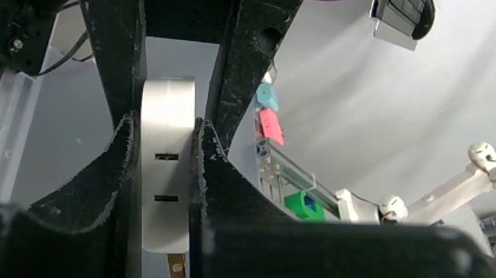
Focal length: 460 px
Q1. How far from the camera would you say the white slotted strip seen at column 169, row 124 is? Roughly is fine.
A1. Around 5 inches.

